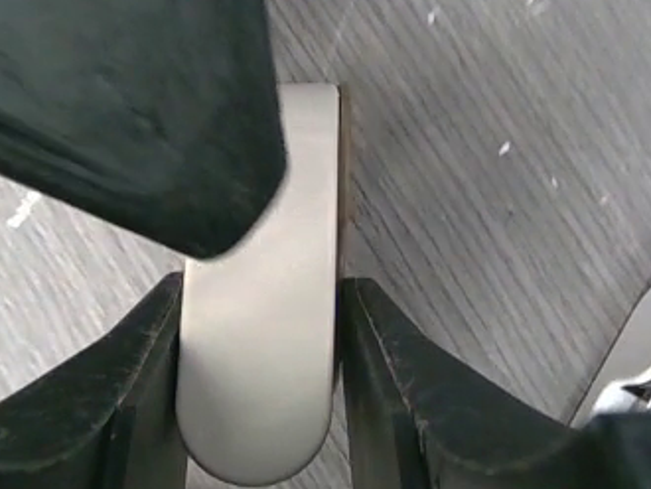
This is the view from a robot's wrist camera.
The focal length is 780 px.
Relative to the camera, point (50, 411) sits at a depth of 8 centimetres.
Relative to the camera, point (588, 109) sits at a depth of 18 centimetres.
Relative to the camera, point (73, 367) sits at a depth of 10 centimetres.
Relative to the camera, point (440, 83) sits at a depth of 18 centimetres.
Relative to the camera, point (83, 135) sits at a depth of 6 centimetres.
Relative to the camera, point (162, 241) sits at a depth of 7 centimetres.
